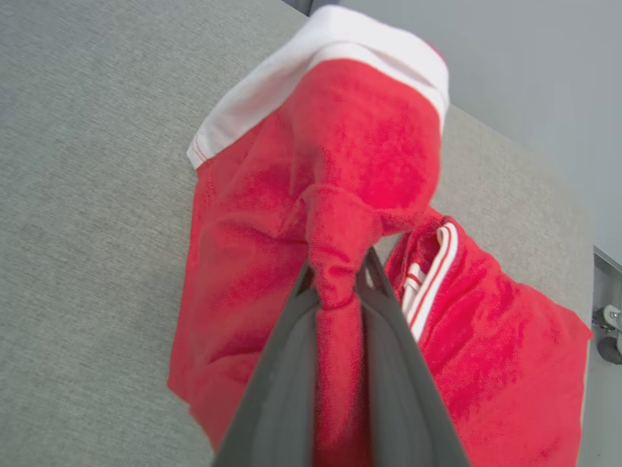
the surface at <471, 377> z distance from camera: 0.194 meters
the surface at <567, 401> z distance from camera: 0.217 meters
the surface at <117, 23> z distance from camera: 0.234 meters
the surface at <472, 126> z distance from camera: 0.310 meters
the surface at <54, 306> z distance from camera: 0.180 meters
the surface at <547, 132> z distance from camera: 0.534 meters
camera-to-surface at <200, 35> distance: 0.250 meters
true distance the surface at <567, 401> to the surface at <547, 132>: 0.508 meters
